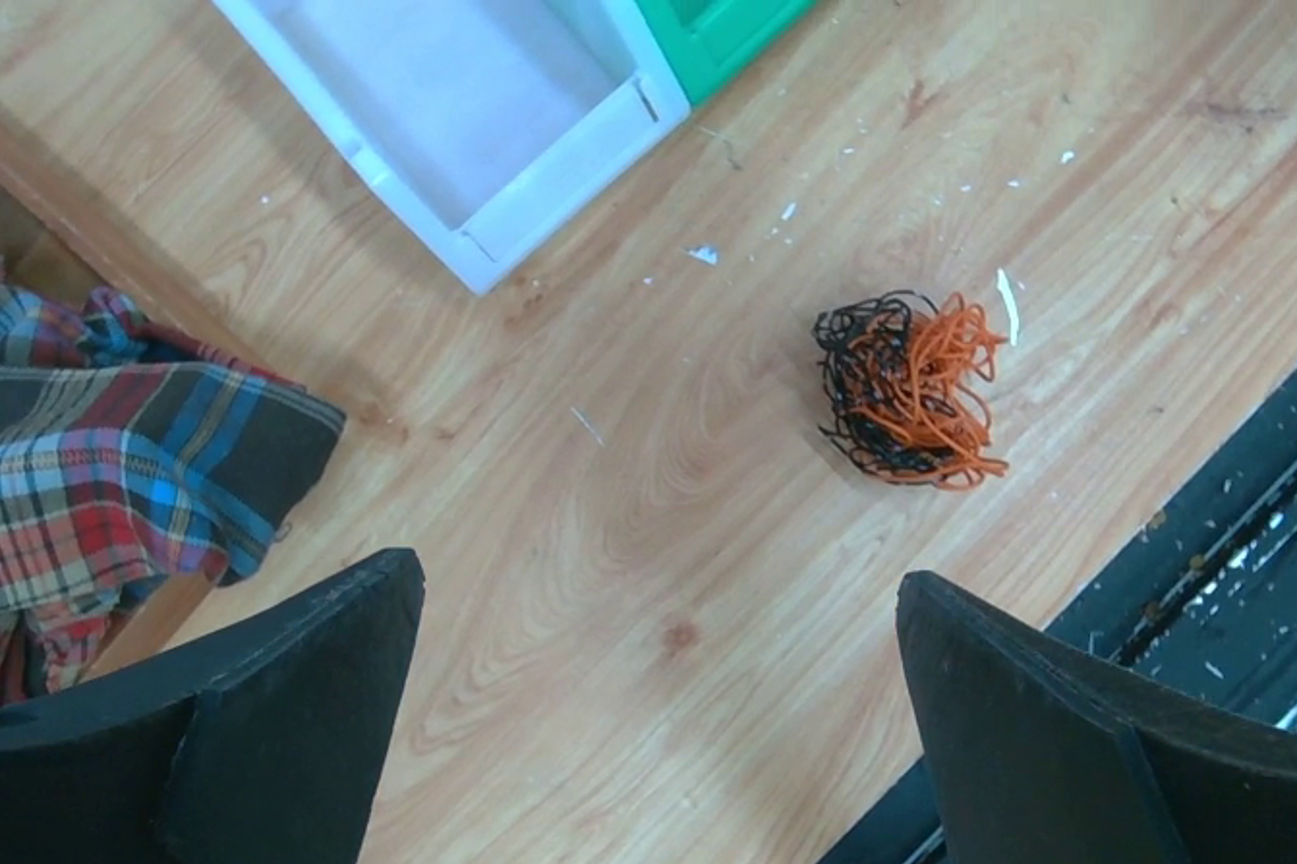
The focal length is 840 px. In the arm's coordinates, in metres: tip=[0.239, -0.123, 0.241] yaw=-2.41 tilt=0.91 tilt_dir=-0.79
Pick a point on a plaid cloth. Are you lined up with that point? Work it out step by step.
Plaid cloth: at (37, 464)
Spot straight below the gripper: (697, 531)
Error right in the image ≈ -0.200 m
Error up in the image ≈ 0.021 m
Image right, in the arm's axes = (cos(yaw), sin(yaw)) = (cos(-2.41), sin(-2.41)) = (-0.744, -0.668)
Image up, in the arm's axes = (-sin(yaw), cos(yaw)) = (0.668, -0.744)
Move = error right * image right + error up * image up = -0.200 * (-0.744, -0.668) + 0.021 * (0.668, -0.744) = (0.163, 0.118) m
Target = tip + move = (0.239, -0.123) + (0.163, 0.118) = (0.402, -0.005) m
Length of the move = sqrt(0.163^2 + 0.118^2) = 0.201 m
Lined up (within 0.02 m)? 0.201 >= 0.02, so no
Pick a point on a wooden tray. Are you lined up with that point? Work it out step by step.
Wooden tray: at (20, 167)
Spot straight below the gripper: (697, 531)
Error right in the image ≈ -0.293 m
Error up in the image ≈ 0.153 m
Image right, in the arm's axes = (cos(yaw), sin(yaw)) = (cos(-2.41), sin(-2.41)) = (-0.744, -0.668)
Image up, in the arm's axes = (-sin(yaw), cos(yaw)) = (0.668, -0.744)
Move = error right * image right + error up * image up = -0.293 * (-0.744, -0.668) + 0.153 * (0.668, -0.744) = (0.320, 0.082) m
Target = tip + move = (0.239, -0.123) + (0.320, 0.082) = (0.559, -0.041) m
Length of the move = sqrt(0.320^2 + 0.082^2) = 0.330 m
Lined up (within 0.02 m)? 0.330 >= 0.02, so no
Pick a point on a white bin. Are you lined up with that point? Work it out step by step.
White bin: at (445, 97)
Spot straight below the gripper: (697, 531)
Error right in the image ≈ -0.118 m
Error up in the image ≈ 0.197 m
Image right, in the arm's axes = (cos(yaw), sin(yaw)) = (cos(-2.41), sin(-2.41)) = (-0.744, -0.668)
Image up, in the arm's axes = (-sin(yaw), cos(yaw)) = (0.668, -0.744)
Move = error right * image right + error up * image up = -0.118 * (-0.744, -0.668) + 0.197 * (0.668, -0.744) = (0.219, -0.068) m
Target = tip + move = (0.239, -0.123) + (0.219, -0.068) = (0.458, -0.191) m
Length of the move = sqrt(0.219^2 + (-0.068)^2) = 0.229 m
Lined up (within 0.02 m)? 0.229 >= 0.02, so no
